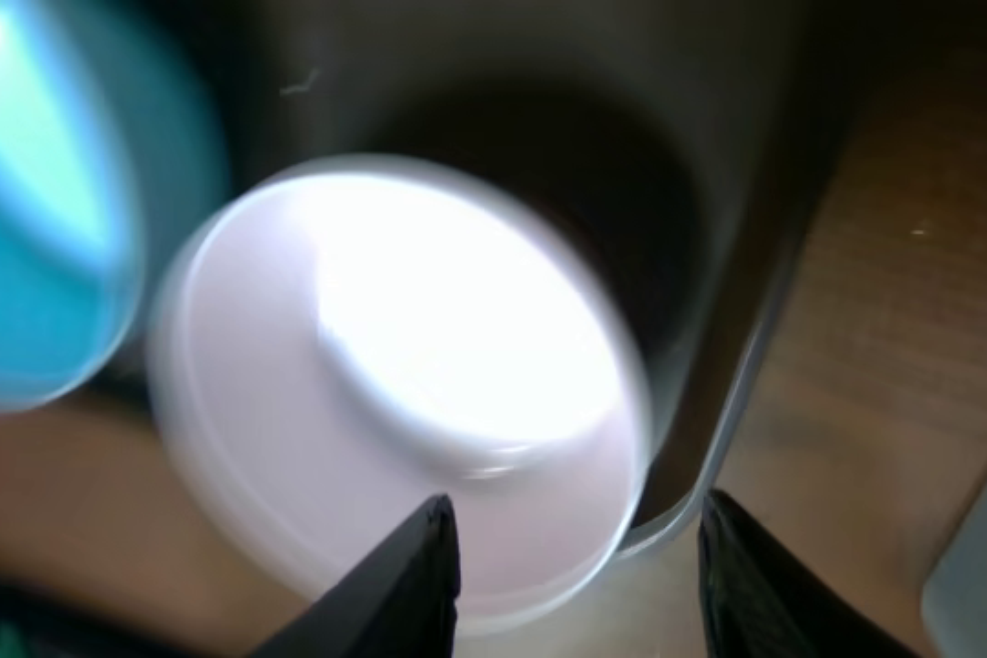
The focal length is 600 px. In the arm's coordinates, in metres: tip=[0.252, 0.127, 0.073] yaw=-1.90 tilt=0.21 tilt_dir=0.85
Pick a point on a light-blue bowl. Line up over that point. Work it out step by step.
Light-blue bowl: pixel (70, 276)
Where the gripper would land: (624, 351)
Error right in the picture ≈ -0.176 m
Error up in the picture ≈ 0.016 m
Picture right, in the arm's axes = (cos(yaw), sin(yaw)) = (cos(-1.90), sin(-1.90)) = (-0.323, -0.946)
Picture up, in the arm's axes = (-sin(yaw), cos(yaw)) = (0.946, -0.323)
Move = error right · picture right + error up · picture up = -0.176 · (-0.323, -0.946) + 0.016 · (0.946, -0.323) = (0.072, 0.161) m
Target = tip + move = (0.252, 0.127) + (0.072, 0.161) = (0.324, 0.288) m
Length of the move = √(0.072² + 0.161²) = 0.176 m
Lined up already (within 0.02 m)? 0.176 ≥ 0.02, so no
